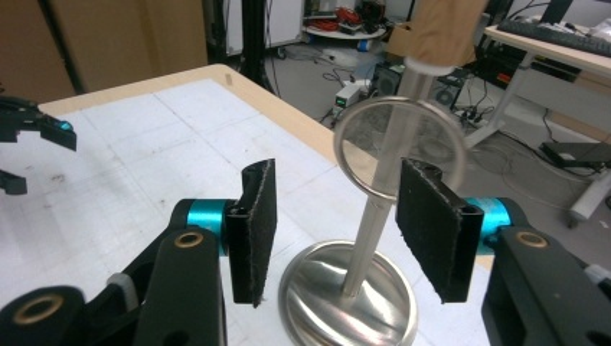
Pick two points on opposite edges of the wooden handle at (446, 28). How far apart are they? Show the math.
Physical size ≈ 2.9 cm
Endpoints: (415, 18), (471, 37)
Size in pixels = √((471 − 415)² + (37 − 18)²) = 59 px
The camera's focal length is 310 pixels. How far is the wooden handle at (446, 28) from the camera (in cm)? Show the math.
Depth = focal length × physical size ÷ size in pixels = 310 × 2.9 ÷ 59 = 15.2 cm
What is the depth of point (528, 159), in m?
1.697
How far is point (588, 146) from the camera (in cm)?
158.7
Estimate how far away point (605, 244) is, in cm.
127.6
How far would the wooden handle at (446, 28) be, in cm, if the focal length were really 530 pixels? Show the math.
Depth = focal length × physical size ÷ size in pixels = 530 × 2.9 ÷ 59 = 26.1 cm
